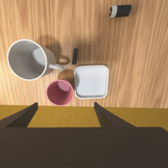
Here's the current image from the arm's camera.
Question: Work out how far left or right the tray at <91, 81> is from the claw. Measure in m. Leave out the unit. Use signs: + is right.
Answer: +0.075

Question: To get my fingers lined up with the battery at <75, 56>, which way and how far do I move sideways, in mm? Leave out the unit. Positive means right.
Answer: +17

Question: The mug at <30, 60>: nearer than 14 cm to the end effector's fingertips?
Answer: no

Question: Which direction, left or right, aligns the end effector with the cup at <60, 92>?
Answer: left

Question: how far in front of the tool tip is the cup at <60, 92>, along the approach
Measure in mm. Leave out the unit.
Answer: 177

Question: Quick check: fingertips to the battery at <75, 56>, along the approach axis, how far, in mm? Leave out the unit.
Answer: 170

